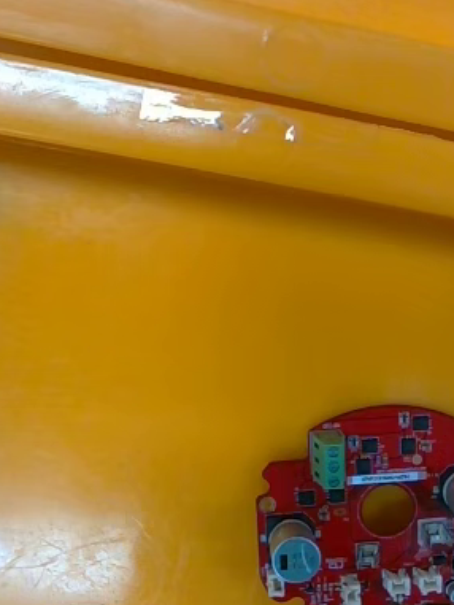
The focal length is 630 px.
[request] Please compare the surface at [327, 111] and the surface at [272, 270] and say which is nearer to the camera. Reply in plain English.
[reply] Of the surface at [327, 111] and the surface at [272, 270], the shallower in depth is the surface at [327, 111].
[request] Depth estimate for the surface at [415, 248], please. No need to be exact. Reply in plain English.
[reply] In this image, the depth of the surface at [415, 248] is roughly 198 millimetres.
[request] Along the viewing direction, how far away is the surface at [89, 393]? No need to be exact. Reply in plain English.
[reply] The picture puts the surface at [89, 393] at a depth of 207 millimetres.
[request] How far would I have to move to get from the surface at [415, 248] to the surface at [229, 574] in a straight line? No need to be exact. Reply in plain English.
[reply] distance from the surface at [415, 248] to the surface at [229, 574] is roughly 135 millimetres
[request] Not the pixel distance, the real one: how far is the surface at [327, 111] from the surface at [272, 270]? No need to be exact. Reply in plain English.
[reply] Between the surface at [327, 111] and the surface at [272, 270], the distance is 78 millimetres.
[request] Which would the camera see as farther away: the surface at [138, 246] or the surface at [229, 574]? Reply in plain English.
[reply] Out of the surface at [138, 246] and the surface at [229, 574], the one further from the camera is the surface at [229, 574].
